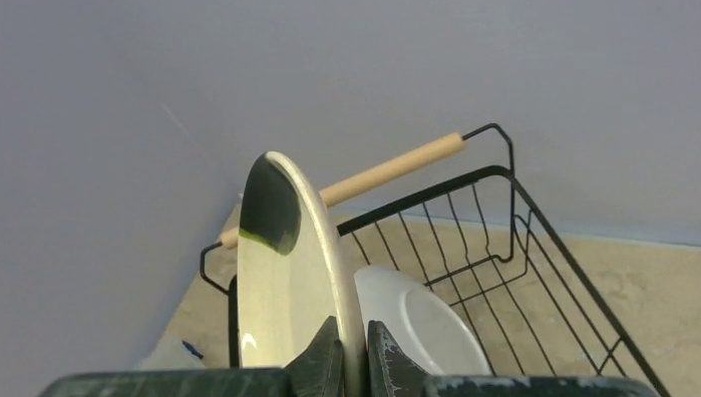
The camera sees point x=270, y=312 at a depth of 20.6 cm.
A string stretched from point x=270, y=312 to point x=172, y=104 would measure 51.8 cm.
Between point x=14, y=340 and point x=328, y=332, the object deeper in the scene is point x=14, y=340.
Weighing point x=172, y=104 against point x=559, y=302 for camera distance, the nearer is point x=559, y=302.
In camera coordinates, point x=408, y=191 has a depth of 57.5 cm.
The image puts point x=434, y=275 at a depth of 54.7 cm.
